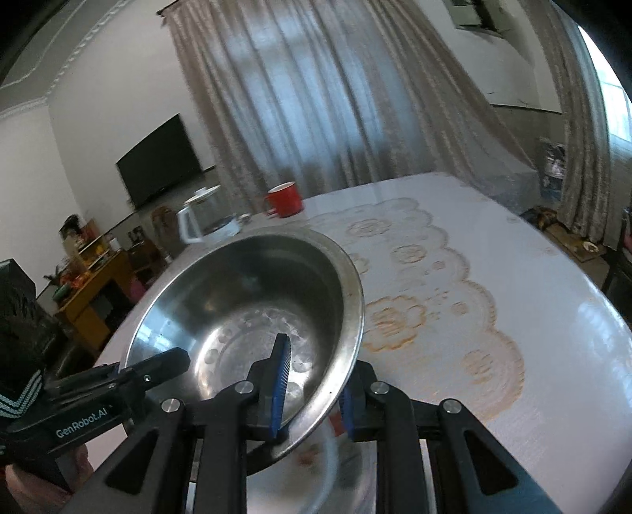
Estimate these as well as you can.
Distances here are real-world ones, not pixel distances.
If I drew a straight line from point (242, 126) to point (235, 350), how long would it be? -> Point (242, 126) and point (235, 350) sit about 1.92 metres from each other.
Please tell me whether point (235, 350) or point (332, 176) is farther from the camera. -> Out of point (235, 350) and point (332, 176), the one further from the camera is point (332, 176).
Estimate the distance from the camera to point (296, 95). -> The camera sees point (296, 95) at a depth of 1.40 metres.
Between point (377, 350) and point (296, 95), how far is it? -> Straight-line distance, point (296, 95) to point (377, 350): 1.81 metres.
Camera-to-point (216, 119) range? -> From the viewpoint of this photo, point (216, 119) is 1.54 metres away.
